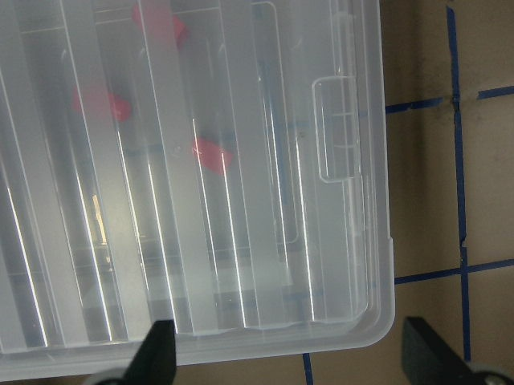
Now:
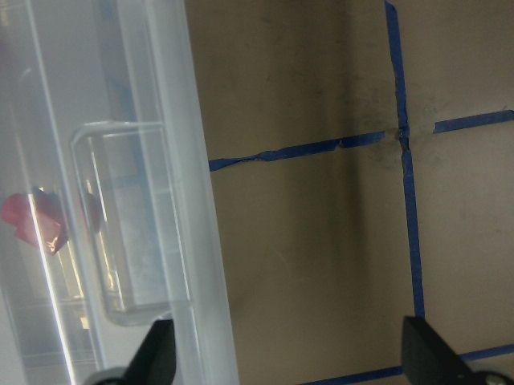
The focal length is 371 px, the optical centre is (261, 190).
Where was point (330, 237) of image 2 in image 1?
[401, 172]
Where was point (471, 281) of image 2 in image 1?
[500, 207]
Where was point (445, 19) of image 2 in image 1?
[487, 18]
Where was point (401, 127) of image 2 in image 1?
[454, 94]
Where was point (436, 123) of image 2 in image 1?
[479, 92]
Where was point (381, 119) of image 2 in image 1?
[440, 89]
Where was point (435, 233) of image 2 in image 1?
[476, 171]
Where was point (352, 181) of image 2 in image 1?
[418, 133]
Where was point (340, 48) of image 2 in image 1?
[413, 38]
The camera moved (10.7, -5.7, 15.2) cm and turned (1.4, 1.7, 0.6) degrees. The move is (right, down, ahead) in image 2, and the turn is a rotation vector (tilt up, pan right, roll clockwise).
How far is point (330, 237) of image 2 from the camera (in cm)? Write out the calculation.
In image 1: (401, 172)
Lens distortion: small
Without the rotation = (401, 172) rotated by (-1.4, -1.7, -0.6) degrees = (388, 180)
Shift in x = 388 - 330 = 58 px
Pixels from centre = 388 - 261 = 127 px
Depth = (focal length × move right - pixels from centre × move ahead) / shift = (371 × 10.7 - 127 × 15.2) / 58 = (3969.7 - 1930.4) / 58 = 2039.3 / 58 = 35.2 cm
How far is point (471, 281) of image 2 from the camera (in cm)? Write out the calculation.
In image 1: (500, 207)
Lens distortion: small
Without the rotation = (500, 207) rotated by (-1.4, -1.7, -0.6) degrees = (485, 213)
Shift in y = 213 - 281 = -68 px
Pixels from centre = 213 - 190 = 23 px
Depth = (focal length × move down - pixels from centre × move ahead) / shift = (371 × (-5.7) - 23 × 15.2) / (-68) = (-2114.7 - 349.6) / (-68) = -2464.3 / (-68) = 36.2 cm
